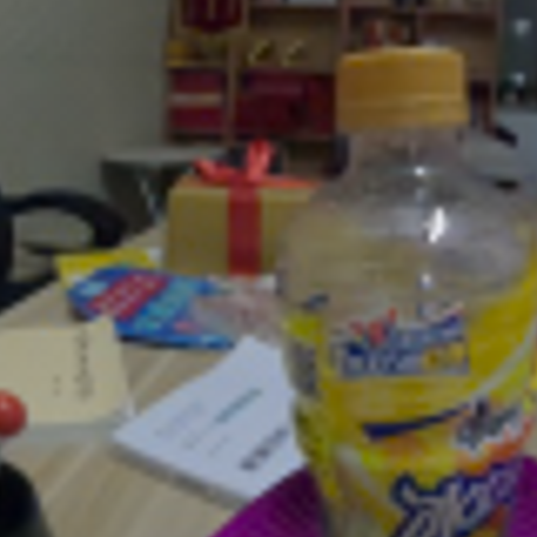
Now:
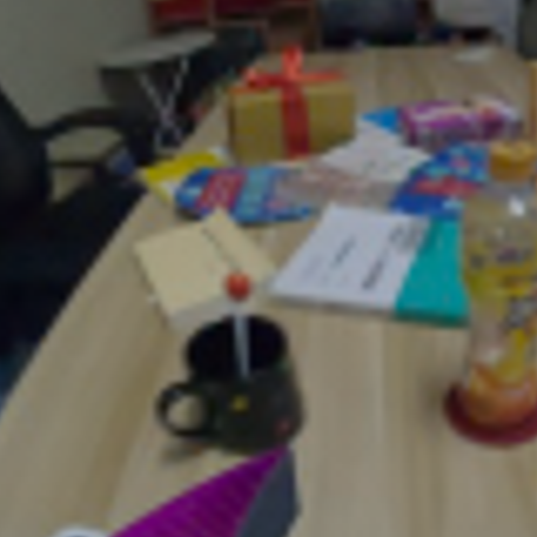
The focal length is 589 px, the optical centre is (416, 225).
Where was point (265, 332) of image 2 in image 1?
[13, 490]
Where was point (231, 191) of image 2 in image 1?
[140, 298]
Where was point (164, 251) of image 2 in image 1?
[15, 349]
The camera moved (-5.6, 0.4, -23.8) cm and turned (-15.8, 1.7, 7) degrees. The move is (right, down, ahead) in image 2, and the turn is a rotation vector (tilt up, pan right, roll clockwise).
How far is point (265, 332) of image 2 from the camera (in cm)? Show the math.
Match in image 1: (13, 490)
Lens distortion: too large to triangulate
Depth ≈ 46.9 cm
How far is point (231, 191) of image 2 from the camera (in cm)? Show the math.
Match in image 1: (140, 298)
Lens distortion: too large to triangulate
Depth ≈ 84.0 cm
